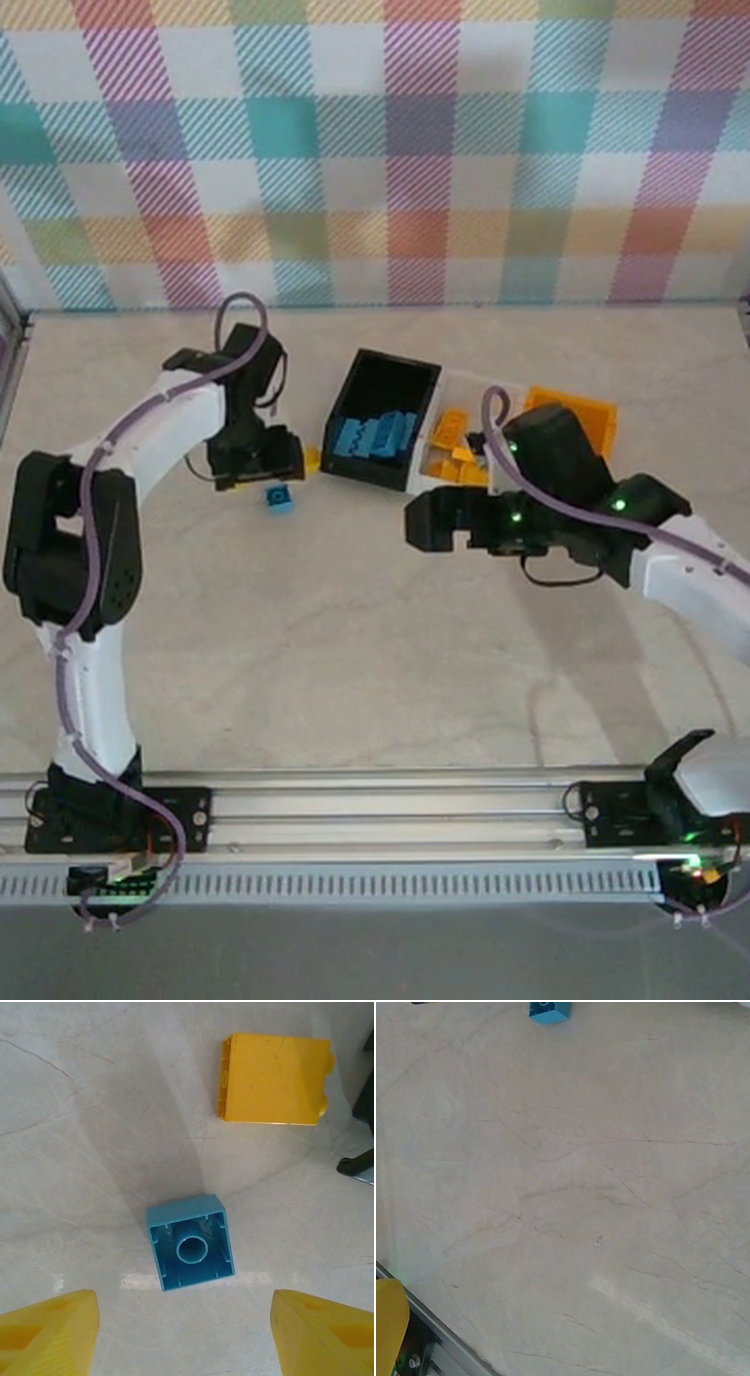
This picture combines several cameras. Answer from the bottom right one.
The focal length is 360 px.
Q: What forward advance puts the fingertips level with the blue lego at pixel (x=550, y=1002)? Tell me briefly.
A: About 28.0 cm, forward only.
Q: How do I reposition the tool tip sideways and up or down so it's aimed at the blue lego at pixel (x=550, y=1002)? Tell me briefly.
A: Adjust 2.5 cm left and 5.7 cm up.
